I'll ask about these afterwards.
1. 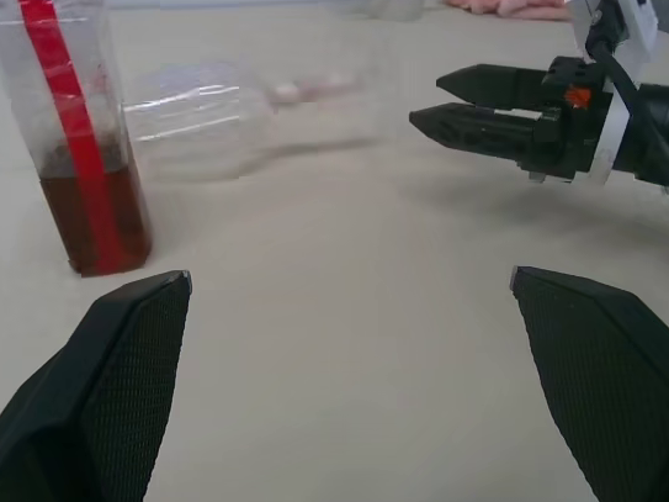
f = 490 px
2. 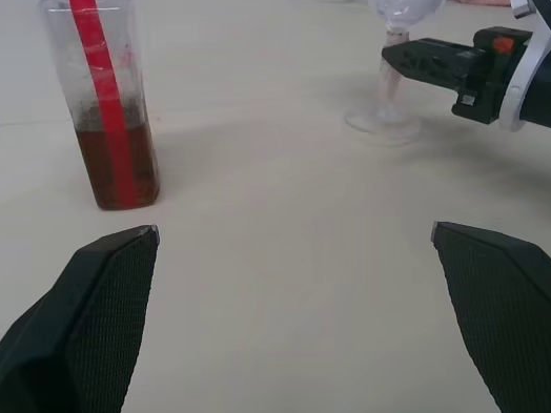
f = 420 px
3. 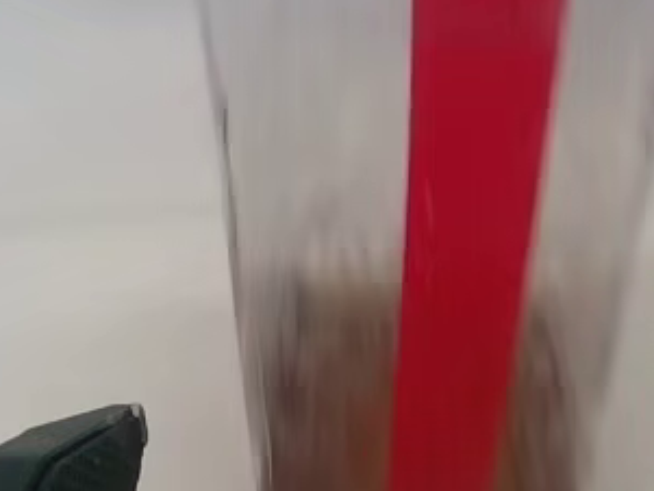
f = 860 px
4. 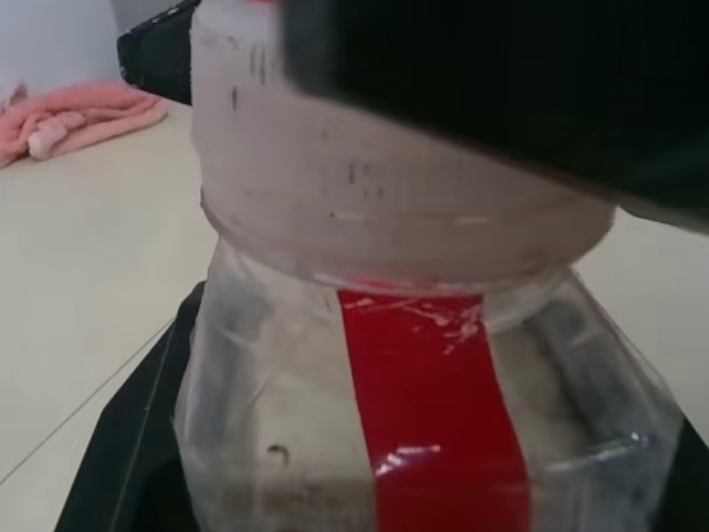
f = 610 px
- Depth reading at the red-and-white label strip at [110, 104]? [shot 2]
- 0.227 m
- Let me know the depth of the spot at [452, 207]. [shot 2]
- 0.290 m
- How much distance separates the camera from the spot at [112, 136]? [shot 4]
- 0.601 m
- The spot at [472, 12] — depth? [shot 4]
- 0.051 m
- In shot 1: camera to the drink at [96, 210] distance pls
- 0.228 m
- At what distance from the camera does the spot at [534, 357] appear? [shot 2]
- 0.068 m
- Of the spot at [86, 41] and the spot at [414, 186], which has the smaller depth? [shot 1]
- the spot at [86, 41]
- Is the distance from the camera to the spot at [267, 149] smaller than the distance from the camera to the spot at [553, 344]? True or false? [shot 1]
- false
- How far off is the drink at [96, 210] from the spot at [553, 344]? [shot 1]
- 0.210 m
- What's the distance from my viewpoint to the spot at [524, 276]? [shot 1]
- 0.101 m
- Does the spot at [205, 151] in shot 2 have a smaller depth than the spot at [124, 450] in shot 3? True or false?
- false
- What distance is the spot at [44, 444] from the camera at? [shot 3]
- 0.080 m
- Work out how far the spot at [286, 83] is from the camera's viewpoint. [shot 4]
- 0.065 m
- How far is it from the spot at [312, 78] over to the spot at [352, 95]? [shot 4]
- 0.005 m
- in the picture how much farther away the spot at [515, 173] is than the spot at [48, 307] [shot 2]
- 0.258 m
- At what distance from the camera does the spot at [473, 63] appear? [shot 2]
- 0.267 m
